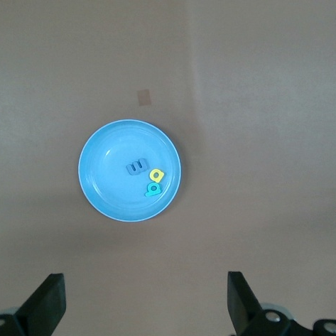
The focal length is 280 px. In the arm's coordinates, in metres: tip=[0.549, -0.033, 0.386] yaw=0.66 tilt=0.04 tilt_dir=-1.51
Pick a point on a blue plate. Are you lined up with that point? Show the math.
Blue plate: pixel (106, 192)
Where the gripper would land: (164, 181)
Error right in the image ≈ -0.119 m
Error up in the image ≈ -0.021 m
Image right, in the arm's axes = (cos(yaw), sin(yaw)) = (cos(0.66), sin(0.66)) = (0.790, 0.613)
Image up, in the arm's axes = (-sin(yaw), cos(yaw)) = (-0.613, 0.790)
Move = error right × image right + error up × image up = -0.119 × (0.790, 0.613) + (-0.021) × (-0.613, 0.790) = (-0.081, -0.090) m
Target = tip + move = (0.549, -0.033) + (-0.081, -0.090) = (0.468, -0.123) m
Length of the move = √((-0.081)² + (-0.090)²) = 0.121 m
Lined up (within 0.02 m)? 0.121 ≥ 0.02, so no
